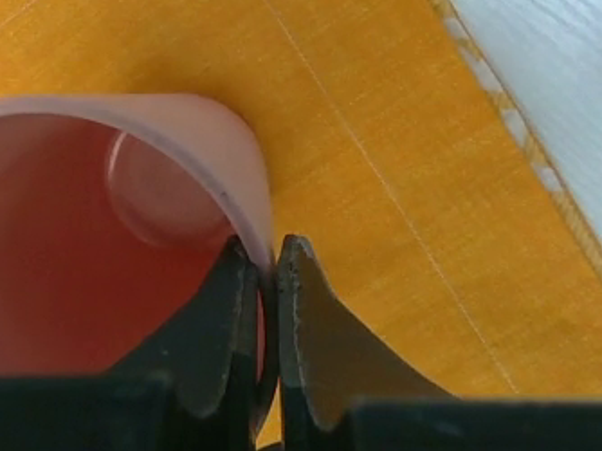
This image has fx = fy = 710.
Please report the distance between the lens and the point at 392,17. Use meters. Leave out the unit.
0.235

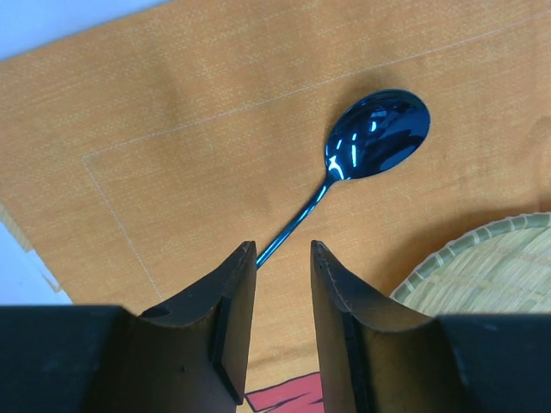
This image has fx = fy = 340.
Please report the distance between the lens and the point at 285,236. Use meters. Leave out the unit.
0.188

